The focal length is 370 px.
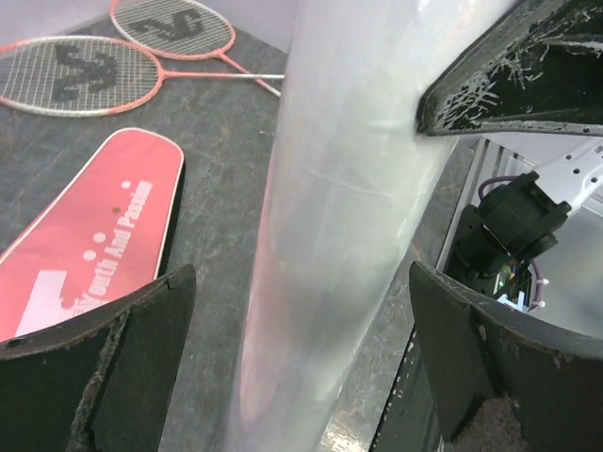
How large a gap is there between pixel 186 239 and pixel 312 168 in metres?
0.360

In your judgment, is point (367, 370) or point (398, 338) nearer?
point (367, 370)

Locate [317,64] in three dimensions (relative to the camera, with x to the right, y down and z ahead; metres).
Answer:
(0.003, -0.046, 0.105)

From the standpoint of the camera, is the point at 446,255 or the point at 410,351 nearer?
the point at 410,351

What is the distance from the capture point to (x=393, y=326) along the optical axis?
0.443 metres

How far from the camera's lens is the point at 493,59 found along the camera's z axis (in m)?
0.093

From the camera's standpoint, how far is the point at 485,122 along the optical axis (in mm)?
104

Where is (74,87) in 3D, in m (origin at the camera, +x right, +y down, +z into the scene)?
(-0.342, -0.207, 0.539)

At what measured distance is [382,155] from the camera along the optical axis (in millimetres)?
112

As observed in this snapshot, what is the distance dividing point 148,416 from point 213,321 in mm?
301

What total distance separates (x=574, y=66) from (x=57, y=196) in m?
0.504

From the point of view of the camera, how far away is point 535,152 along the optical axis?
703mm

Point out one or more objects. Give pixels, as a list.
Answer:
- racket strings (66, 74)

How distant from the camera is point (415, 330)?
0.445 meters

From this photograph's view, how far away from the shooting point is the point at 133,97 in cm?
55.1

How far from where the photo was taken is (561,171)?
406mm

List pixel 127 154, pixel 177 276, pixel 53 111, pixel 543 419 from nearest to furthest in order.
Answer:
pixel 543 419 → pixel 177 276 → pixel 127 154 → pixel 53 111

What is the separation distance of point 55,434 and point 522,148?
32.06 inches
